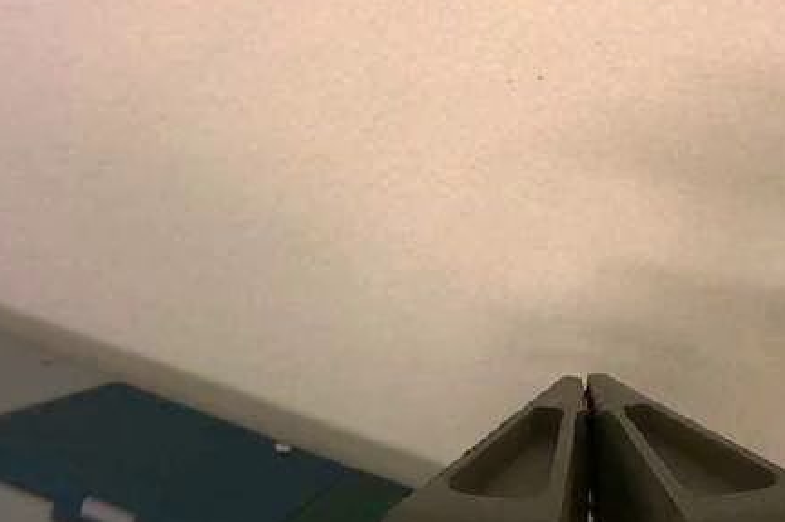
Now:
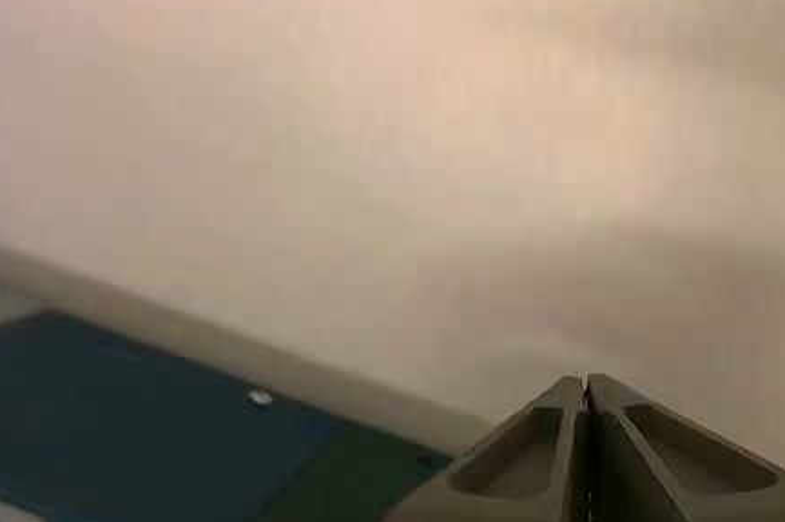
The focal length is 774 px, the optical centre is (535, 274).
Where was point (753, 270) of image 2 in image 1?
[658, 345]
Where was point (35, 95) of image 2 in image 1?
[122, 218]
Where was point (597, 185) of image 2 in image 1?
[542, 283]
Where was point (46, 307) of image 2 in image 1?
[116, 380]
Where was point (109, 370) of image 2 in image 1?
[169, 424]
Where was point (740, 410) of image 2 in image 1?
hidden
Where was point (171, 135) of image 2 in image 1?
[224, 247]
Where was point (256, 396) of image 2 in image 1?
[279, 447]
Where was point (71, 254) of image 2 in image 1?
[138, 339]
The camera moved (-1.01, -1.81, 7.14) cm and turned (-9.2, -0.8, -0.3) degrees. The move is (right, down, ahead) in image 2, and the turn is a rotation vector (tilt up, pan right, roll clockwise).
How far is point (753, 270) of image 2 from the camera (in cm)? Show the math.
In image 1: (658, 345)
Lens distortion: small
Without the rotation = (658, 345) rotated by (9.2, 0.8, 0.3) degrees = (669, 221)
Parallax in x = 669 - 753 = -84 px
Pixels from centre = 669 - 535 = 134 px
Depth = (focal length · move right - pixels from centre · move ahead) / parallax = (774 · (-1.01) - 134 · 7.14) / (-84) = (-781.74 - 956.76) / (-84) = -1738.5 / (-84) = 20.7 cm
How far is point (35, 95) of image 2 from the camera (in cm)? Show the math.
In image 1: (122, 218)
Lens distortion: small
Without the rotation = (122, 218) rotated by (9.2, 0.8, 0.3) degrees = (126, 89)
Parallax in x = 126 - 35 = 91 px
Pixels from centre = 126 - 535 = -409 px
Depth = (focal length · move right - pixels from centre · move ahead) / parallax = (774 · (-1.01) - (-409) · 7.14) / 91 = (-781.74 - (-2920.26)) / 91 = 2138.52 / 91 = 23.5 cm
